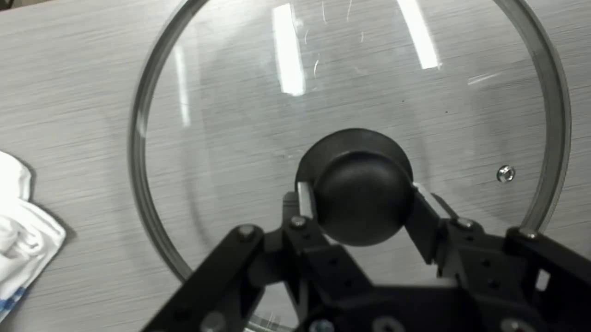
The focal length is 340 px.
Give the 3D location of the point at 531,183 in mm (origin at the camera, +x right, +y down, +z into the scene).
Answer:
(189, 13, 273)

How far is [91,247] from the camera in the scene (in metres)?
0.282

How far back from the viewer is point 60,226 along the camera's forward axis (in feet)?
0.885

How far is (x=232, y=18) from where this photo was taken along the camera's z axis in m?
0.241

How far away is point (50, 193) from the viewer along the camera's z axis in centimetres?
27.1

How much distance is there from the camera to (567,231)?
0.284 metres

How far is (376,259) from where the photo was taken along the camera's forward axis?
0.286m

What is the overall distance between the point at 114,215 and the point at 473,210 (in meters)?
0.292

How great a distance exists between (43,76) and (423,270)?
33.5 cm

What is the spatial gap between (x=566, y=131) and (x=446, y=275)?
0.131 metres

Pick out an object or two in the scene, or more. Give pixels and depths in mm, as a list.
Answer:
- lid (231,138): 262 mm

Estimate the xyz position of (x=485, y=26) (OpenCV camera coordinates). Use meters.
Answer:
(0.136, -0.102, 0.245)

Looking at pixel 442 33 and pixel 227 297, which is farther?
pixel 442 33

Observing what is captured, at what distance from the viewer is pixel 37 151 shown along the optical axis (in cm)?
26.3

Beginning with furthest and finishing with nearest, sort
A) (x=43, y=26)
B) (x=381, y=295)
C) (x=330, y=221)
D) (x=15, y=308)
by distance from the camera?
1. (x=15, y=308)
2. (x=43, y=26)
3. (x=330, y=221)
4. (x=381, y=295)

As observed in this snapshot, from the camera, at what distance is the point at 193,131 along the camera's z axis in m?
0.260

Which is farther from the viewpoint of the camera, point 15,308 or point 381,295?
point 15,308

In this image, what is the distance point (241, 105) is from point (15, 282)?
22.5 centimetres
